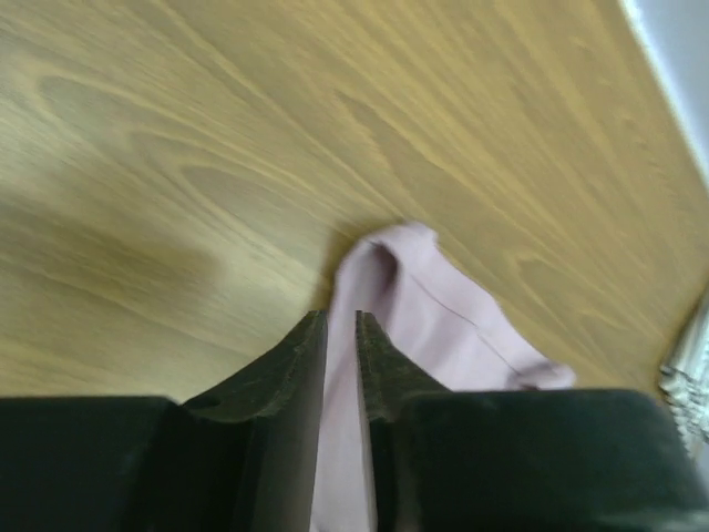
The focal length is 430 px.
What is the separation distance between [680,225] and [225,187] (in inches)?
19.89

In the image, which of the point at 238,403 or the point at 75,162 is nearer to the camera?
the point at 238,403

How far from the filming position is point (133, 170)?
0.18 meters

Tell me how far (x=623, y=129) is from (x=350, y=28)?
289mm

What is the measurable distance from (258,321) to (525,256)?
0.21 m

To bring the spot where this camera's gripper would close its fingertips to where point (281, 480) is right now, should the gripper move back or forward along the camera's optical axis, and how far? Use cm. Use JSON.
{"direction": "back", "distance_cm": 8.3}

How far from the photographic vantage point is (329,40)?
0.22 m

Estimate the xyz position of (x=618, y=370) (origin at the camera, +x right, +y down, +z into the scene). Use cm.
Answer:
(27.2, 10.2, 44.7)

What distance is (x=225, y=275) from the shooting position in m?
0.21

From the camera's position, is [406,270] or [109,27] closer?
[109,27]

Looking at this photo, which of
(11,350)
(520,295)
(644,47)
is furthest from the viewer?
(644,47)

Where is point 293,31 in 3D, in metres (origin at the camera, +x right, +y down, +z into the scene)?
(-0.031, -0.115, 0.206)

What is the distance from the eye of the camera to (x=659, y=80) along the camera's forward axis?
406 mm

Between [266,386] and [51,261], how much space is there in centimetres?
13.5

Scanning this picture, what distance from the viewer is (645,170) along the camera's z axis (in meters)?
0.41

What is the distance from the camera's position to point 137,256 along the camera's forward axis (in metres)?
0.18

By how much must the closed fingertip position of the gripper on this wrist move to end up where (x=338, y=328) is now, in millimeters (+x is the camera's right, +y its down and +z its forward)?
(-5, 15, 95)

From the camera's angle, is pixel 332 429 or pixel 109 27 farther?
pixel 332 429

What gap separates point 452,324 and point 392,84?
0.517ft

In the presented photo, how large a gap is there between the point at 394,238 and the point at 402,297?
43mm

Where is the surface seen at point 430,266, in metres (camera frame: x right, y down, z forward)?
(0.047, -0.004, 0.278)

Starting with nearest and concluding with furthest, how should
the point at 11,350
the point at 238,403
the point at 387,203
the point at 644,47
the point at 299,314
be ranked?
the point at 238,403 → the point at 11,350 → the point at 299,314 → the point at 387,203 → the point at 644,47

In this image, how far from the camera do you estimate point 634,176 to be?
405 millimetres

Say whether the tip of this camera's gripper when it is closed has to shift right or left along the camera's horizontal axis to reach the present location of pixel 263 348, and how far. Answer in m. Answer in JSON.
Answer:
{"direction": "left", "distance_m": 0.043}

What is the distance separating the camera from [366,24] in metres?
0.23

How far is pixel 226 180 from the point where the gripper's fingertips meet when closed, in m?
0.10

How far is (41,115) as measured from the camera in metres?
0.16
